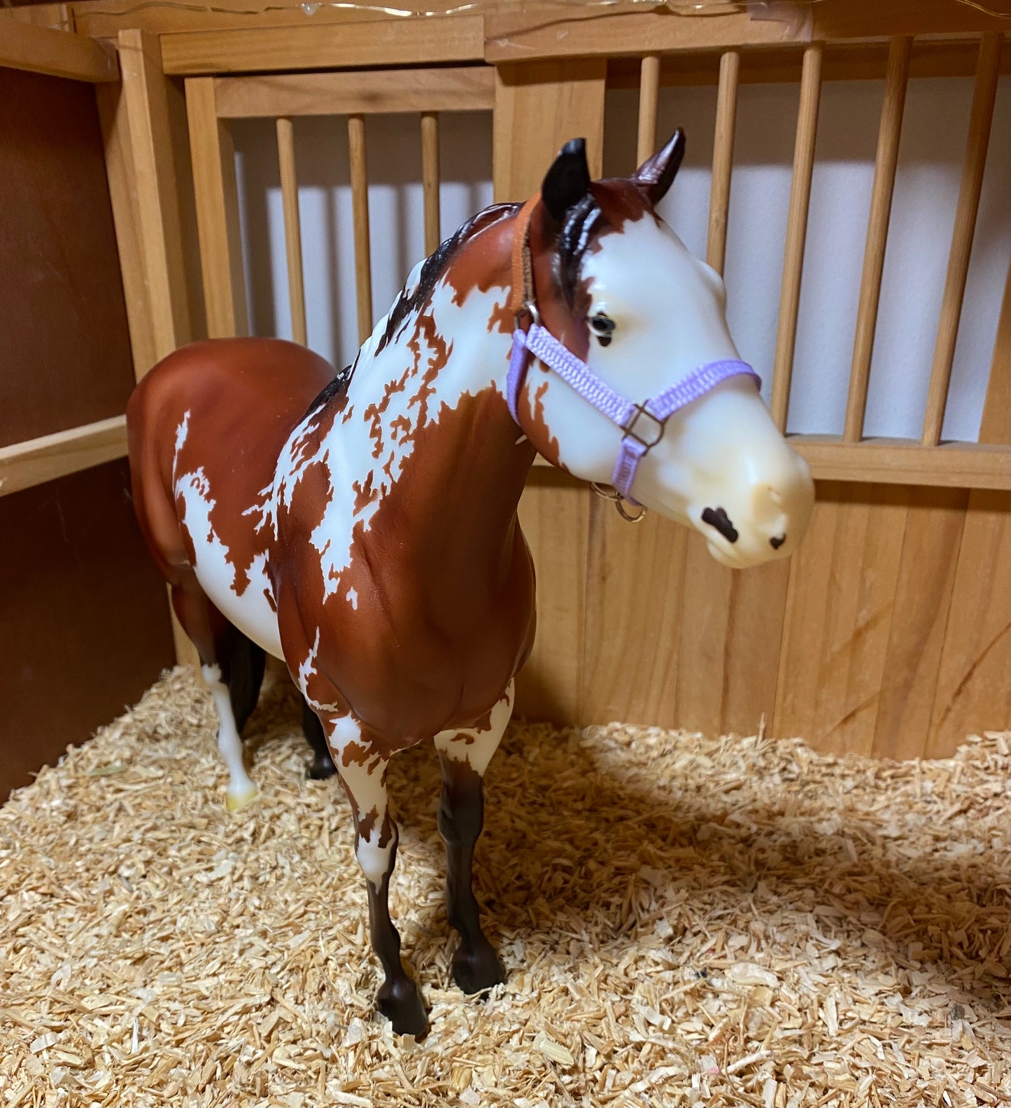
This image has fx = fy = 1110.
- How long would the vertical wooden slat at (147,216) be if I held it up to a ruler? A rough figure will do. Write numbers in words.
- Ten inches.
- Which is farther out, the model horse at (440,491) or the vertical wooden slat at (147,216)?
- The vertical wooden slat.
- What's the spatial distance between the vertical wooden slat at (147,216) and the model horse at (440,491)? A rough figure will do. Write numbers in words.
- Nine inches.
